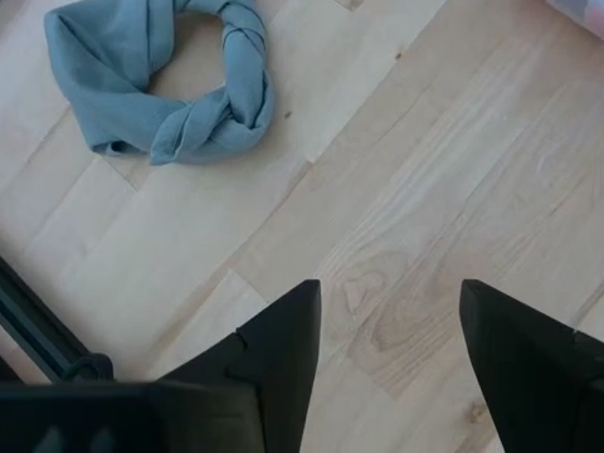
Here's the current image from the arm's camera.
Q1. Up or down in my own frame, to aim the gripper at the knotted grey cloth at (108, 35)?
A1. up

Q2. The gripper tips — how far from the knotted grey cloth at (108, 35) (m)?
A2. about 0.292 m

